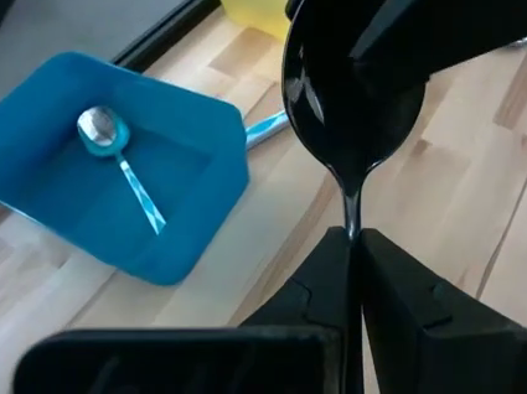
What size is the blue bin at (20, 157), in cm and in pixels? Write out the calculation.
Actual size ≈ 18.8 cm
Edge pixels: (10, 95), (225, 216)
Apparent size = √((225 - 10)² + (216 - 95)²) = 247 px
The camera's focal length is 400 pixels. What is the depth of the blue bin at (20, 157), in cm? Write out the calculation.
Depth = focal length · actual size / apparent size = 400 · 18.8 / 247 = 30.4 cm
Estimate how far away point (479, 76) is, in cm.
35.9
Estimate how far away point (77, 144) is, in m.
0.35
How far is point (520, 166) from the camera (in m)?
0.31
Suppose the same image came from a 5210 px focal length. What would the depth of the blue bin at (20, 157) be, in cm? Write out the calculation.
Depth = focal length · actual size / apparent size = 5210 · 18.8 / 247 = 396.6 cm
